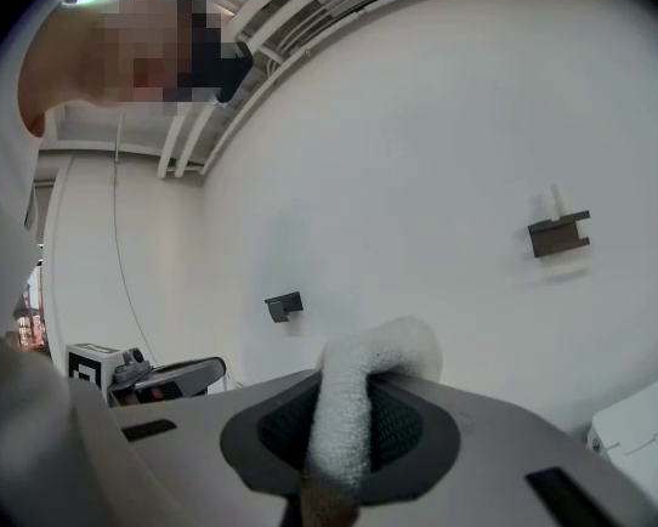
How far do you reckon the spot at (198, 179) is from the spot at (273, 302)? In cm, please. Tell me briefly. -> The Euclidean distance from the spot at (198, 179) to the spot at (273, 302) measures 218.8 cm.
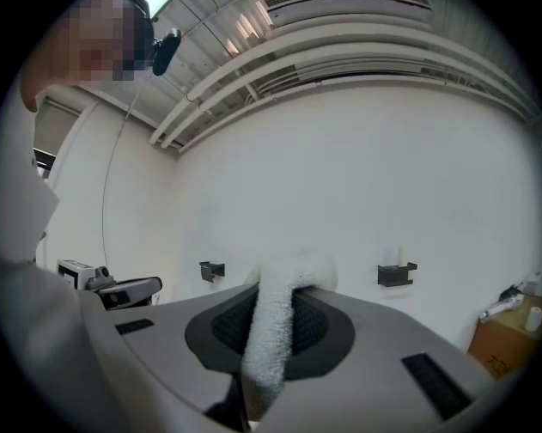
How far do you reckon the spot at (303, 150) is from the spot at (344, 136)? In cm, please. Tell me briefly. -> The Euclidean distance from the spot at (303, 150) to the spot at (344, 136) measures 32.8 cm.
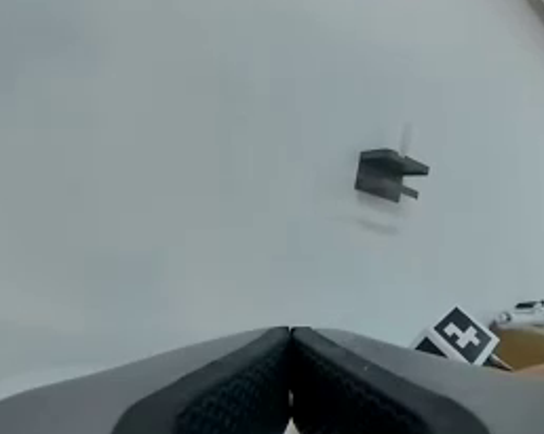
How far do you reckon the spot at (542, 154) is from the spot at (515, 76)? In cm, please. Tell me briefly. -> The Euclidean distance from the spot at (542, 154) to the spot at (515, 76) measures 55.8 cm.
